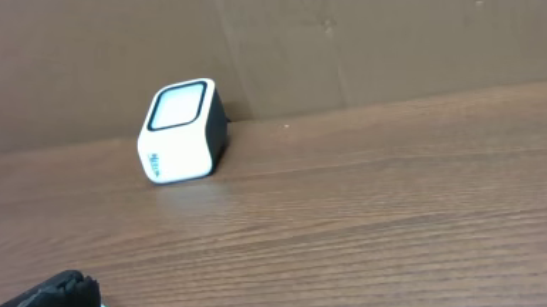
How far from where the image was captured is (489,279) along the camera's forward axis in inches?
12.29

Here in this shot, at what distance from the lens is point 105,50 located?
749mm

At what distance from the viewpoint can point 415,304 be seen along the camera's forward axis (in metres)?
0.316

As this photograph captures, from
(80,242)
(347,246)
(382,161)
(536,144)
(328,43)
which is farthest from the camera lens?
(328,43)

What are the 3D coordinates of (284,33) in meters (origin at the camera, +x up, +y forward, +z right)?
(0.165, 0.630, 0.017)

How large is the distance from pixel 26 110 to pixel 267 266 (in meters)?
0.677

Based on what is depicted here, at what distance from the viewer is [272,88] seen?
681 mm

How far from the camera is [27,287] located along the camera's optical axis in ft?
1.602

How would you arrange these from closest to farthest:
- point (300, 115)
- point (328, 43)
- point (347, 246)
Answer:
point (347, 246) → point (328, 43) → point (300, 115)

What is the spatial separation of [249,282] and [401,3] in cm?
38.3

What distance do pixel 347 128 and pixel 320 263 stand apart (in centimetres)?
24.8

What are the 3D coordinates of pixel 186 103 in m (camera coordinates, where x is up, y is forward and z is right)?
(0.066, 0.609, -0.109)

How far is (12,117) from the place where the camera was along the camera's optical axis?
0.912 meters

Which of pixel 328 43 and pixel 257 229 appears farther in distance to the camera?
pixel 328 43

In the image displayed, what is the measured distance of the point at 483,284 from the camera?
310 mm

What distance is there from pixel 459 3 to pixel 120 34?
0.495m

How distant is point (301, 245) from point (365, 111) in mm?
269

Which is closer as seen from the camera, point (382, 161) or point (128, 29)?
point (382, 161)

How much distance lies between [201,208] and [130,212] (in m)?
0.098

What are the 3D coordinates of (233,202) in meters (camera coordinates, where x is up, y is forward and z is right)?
(-0.052, 0.513, -0.041)

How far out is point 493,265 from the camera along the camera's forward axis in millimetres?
322

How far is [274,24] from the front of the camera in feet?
2.057

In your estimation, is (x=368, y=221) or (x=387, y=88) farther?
(x=387, y=88)
